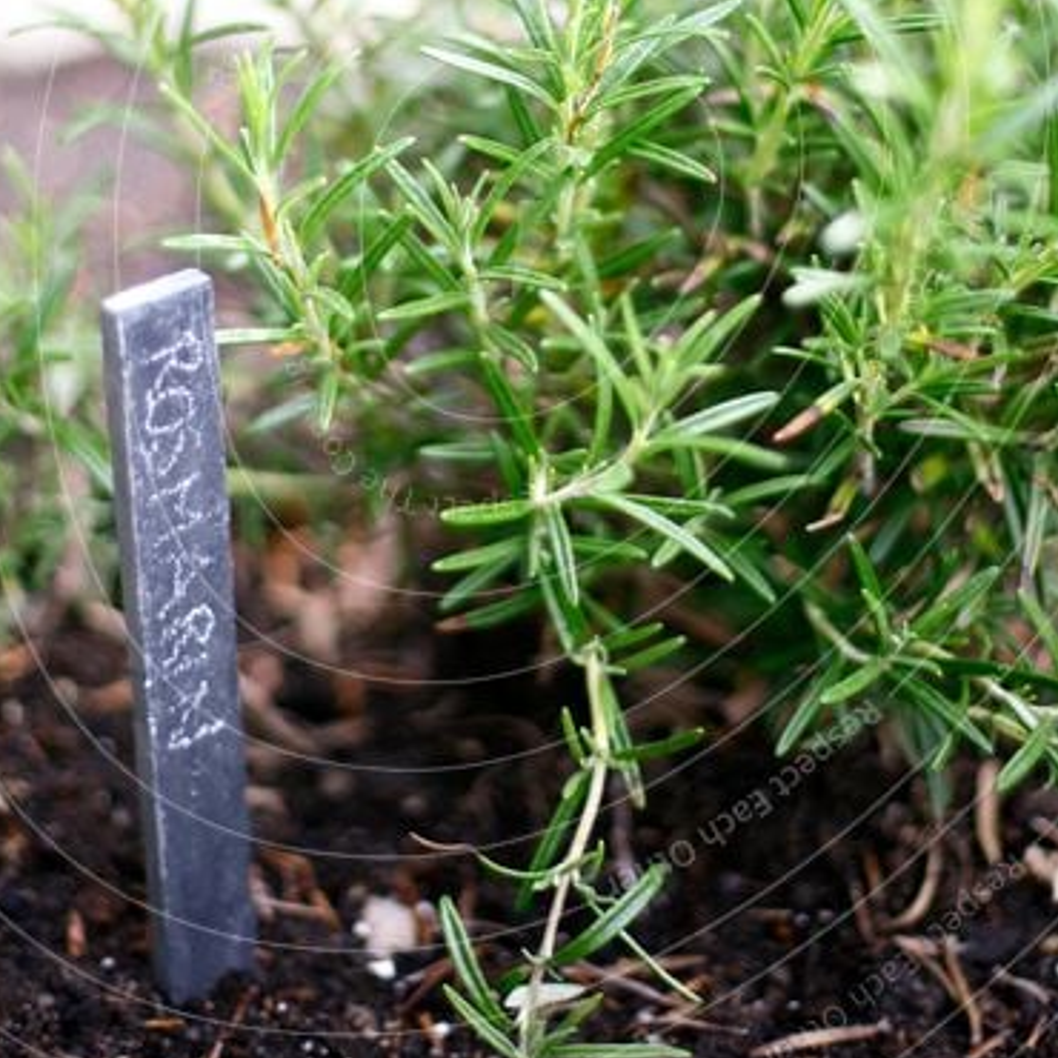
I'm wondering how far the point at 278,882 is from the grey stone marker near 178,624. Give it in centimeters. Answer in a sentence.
In the real scene, the grey stone marker near 178,624 and the point at 278,882 are separated by 7.3 centimetres, point to point.
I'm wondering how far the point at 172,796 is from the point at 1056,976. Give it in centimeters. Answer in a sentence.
In the real scene, the point at 1056,976 and the point at 172,796 are separated by 15.4 centimetres, point to point.
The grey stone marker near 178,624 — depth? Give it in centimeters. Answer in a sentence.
In camera coordinates, the grey stone marker near 178,624 has a depth of 51.9 centimetres.
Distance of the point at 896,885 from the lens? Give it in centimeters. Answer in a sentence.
The depth of the point at 896,885 is 56.6 centimetres.
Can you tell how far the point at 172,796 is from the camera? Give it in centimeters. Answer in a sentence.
Looking through the camera, the point at 172,796 is about 52.9 centimetres away.
